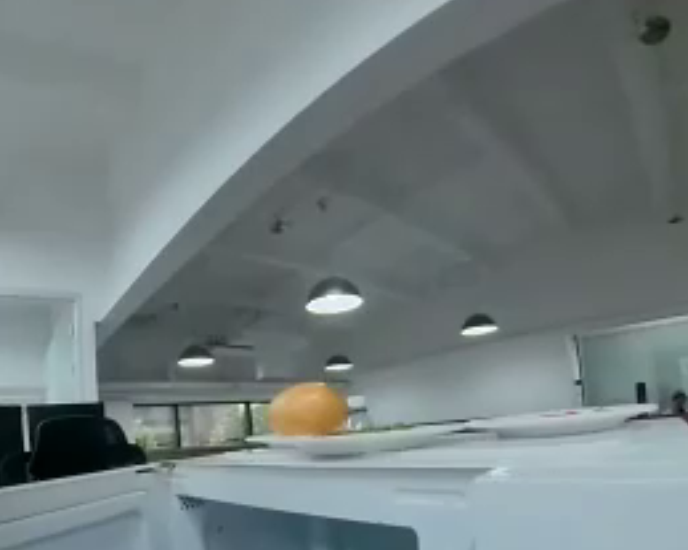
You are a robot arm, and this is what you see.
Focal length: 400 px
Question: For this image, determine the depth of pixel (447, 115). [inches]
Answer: 138.6 inches

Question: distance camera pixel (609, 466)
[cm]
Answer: 13.2 centimetres

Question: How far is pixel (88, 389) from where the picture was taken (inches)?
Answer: 111.2 inches

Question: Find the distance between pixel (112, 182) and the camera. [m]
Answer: 3.251 metres

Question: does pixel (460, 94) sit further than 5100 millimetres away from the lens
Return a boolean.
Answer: false

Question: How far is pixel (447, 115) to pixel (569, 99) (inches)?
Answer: 41.4 inches

